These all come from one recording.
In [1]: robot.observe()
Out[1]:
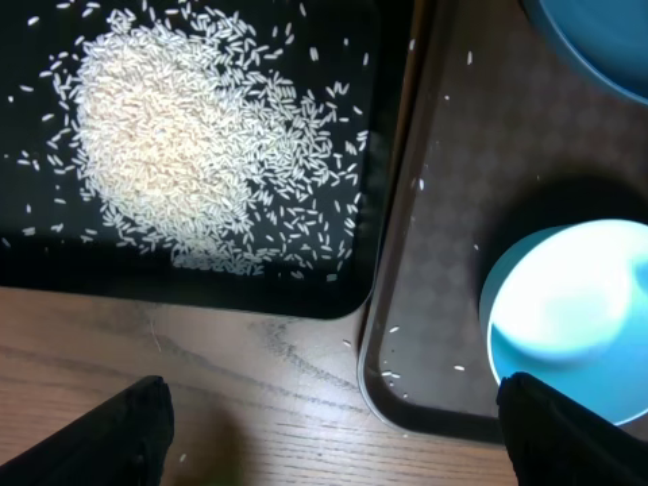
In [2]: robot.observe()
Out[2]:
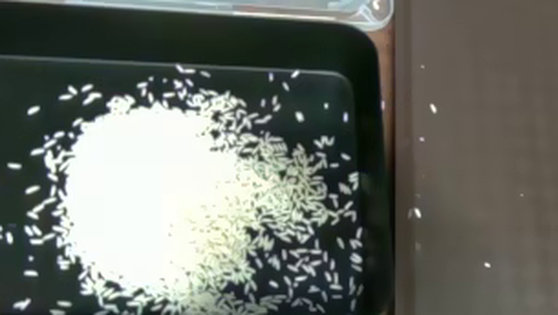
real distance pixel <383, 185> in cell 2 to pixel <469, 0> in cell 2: 17 cm
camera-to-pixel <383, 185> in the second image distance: 35 cm
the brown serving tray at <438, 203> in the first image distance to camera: 26 cm
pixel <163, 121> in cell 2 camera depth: 38 cm
